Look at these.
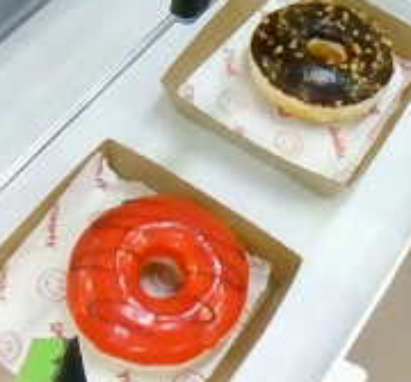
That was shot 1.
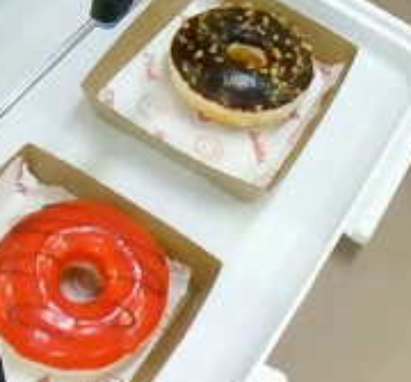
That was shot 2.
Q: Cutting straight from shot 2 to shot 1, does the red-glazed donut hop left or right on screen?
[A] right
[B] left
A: A
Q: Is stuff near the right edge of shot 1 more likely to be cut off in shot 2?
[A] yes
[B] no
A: B
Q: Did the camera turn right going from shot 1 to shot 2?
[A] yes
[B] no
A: A
